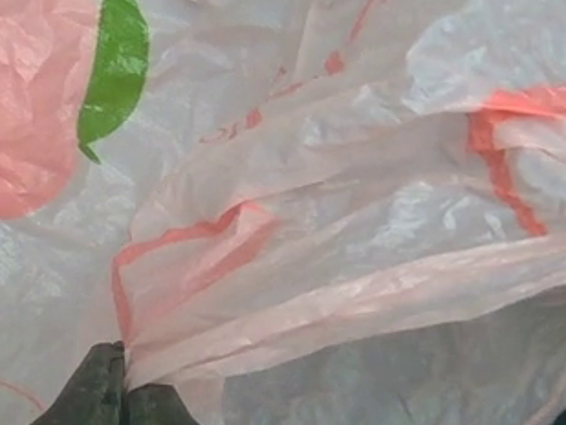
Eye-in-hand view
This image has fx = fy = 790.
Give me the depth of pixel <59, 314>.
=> Roughly 20.5 cm.
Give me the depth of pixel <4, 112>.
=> Roughly 20.7 cm.
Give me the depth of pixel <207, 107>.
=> Roughly 21.7 cm.
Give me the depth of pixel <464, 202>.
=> Roughly 14.7 cm.
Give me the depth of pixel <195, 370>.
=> Roughly 12.7 cm.
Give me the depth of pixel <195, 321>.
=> Roughly 13.1 cm.
